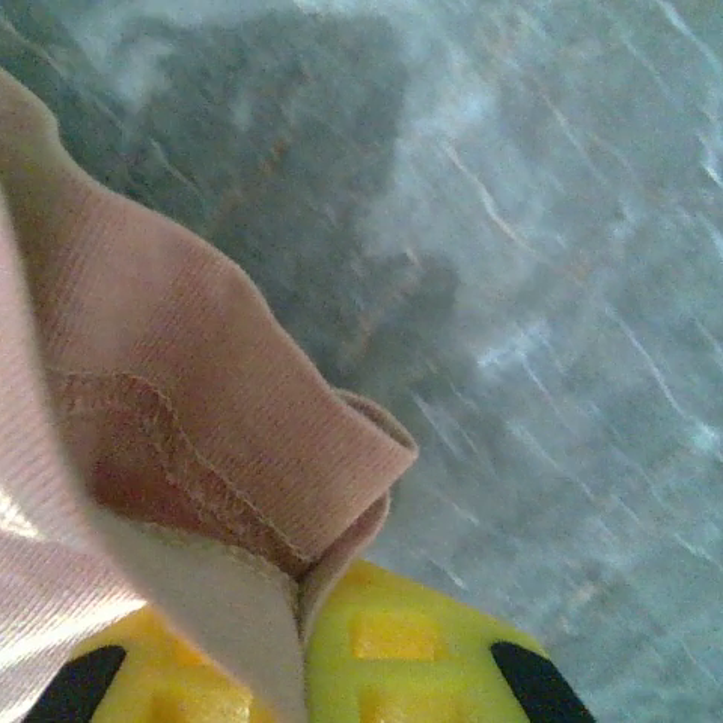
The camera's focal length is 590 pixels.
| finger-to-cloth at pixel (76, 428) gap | 42 mm. |
